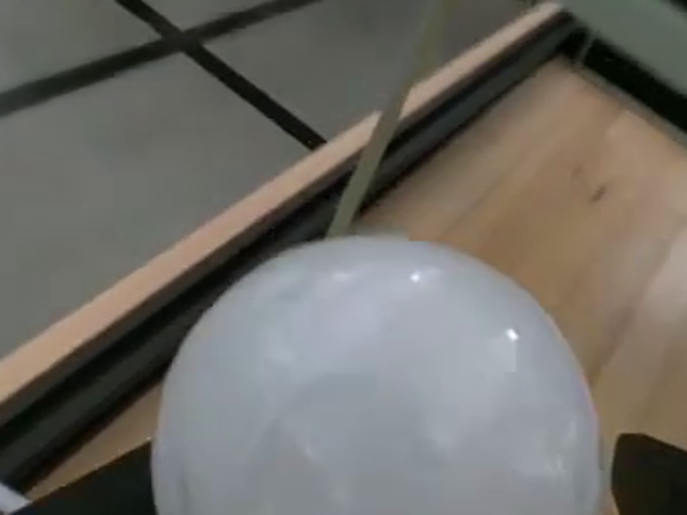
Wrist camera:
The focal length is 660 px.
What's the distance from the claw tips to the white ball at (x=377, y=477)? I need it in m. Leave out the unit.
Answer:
0.032
